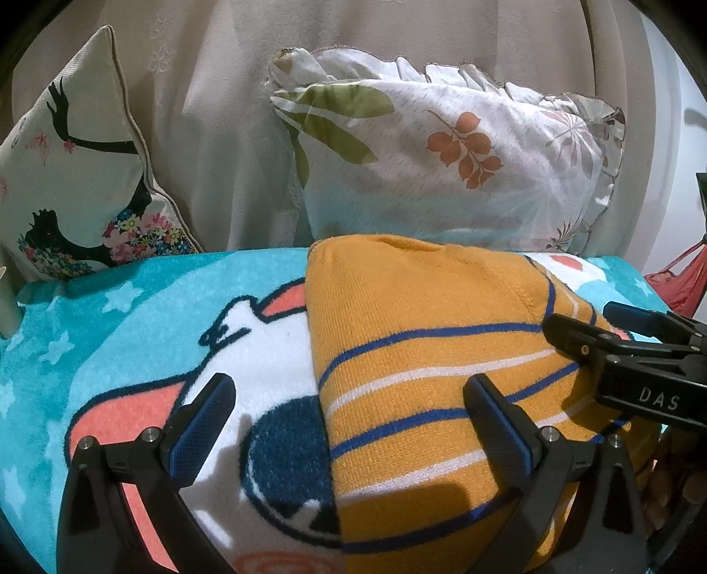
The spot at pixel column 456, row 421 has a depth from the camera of 0.087 m.
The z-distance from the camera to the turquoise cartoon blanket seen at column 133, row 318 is 0.193 m.
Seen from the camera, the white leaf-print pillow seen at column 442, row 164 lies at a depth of 0.228 m.
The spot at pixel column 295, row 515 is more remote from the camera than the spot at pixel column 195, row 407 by 0.021 m.
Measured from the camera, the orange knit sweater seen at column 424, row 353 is 0.112 m away.
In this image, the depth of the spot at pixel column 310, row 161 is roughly 0.236 m.
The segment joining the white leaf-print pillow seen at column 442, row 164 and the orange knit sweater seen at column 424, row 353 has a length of 0.198 m.
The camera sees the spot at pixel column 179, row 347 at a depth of 0.175 m.
